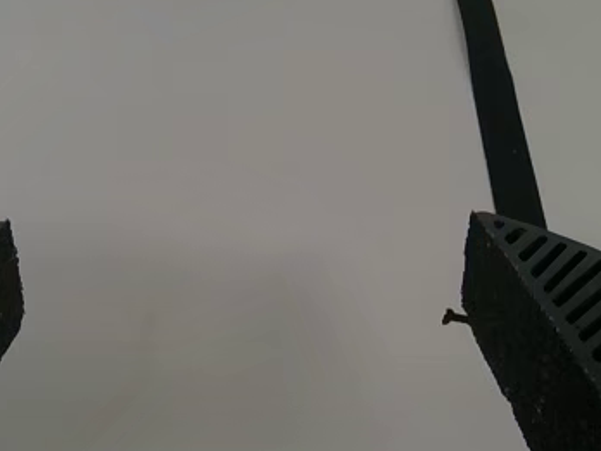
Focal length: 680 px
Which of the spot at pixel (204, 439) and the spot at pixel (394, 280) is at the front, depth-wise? The spot at pixel (204, 439).
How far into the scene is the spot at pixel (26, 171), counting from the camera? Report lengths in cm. 35.8 cm.
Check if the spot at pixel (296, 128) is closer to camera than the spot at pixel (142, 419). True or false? False.
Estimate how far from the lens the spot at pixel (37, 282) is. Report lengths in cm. 31.4 cm.
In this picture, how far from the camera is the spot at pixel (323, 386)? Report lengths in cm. 28.4 cm.
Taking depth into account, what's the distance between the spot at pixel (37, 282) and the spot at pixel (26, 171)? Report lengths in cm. 7.4 cm.
